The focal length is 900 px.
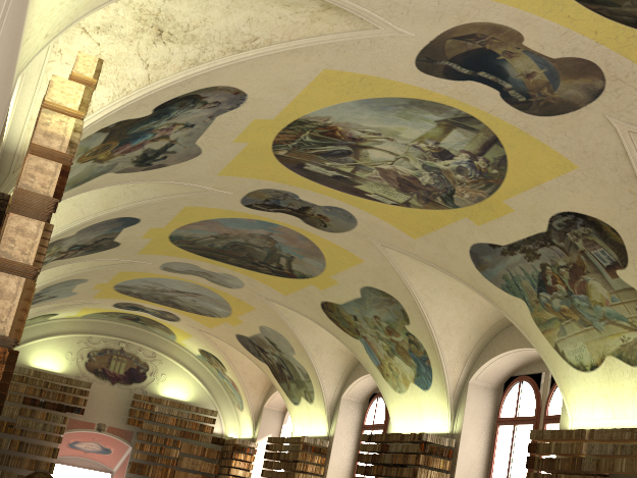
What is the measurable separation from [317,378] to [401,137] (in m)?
15.4

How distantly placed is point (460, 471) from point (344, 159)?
9100 mm

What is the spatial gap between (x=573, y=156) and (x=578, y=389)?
227 inches

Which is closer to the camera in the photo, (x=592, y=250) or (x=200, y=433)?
(x=592, y=250)

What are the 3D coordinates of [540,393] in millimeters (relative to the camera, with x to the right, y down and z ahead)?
(5052, 3524, 20224)

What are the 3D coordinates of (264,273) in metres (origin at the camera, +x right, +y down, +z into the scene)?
(-1.43, 0.93, 24.28)

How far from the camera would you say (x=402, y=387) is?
23.7 meters

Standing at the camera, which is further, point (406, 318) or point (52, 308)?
point (52, 308)

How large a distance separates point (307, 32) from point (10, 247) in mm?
5240

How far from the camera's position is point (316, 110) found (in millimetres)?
13708

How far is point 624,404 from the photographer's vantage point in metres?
15.9

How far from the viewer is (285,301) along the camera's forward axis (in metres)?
25.7

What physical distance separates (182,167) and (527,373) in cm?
981

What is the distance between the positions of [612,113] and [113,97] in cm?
648

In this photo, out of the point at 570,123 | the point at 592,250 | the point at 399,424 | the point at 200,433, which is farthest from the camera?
the point at 200,433

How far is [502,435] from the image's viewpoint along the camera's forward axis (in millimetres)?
21160

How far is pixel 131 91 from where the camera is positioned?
1129 centimetres

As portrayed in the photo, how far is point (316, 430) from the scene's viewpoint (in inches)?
1168

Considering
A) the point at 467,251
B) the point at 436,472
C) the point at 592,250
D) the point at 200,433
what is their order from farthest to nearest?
the point at 200,433 > the point at 436,472 > the point at 467,251 > the point at 592,250

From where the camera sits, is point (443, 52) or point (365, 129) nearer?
point (443, 52)

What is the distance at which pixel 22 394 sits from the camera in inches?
1367

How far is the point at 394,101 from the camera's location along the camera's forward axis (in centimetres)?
1319

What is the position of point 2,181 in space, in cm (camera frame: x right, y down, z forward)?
(-381, -69, 1120)
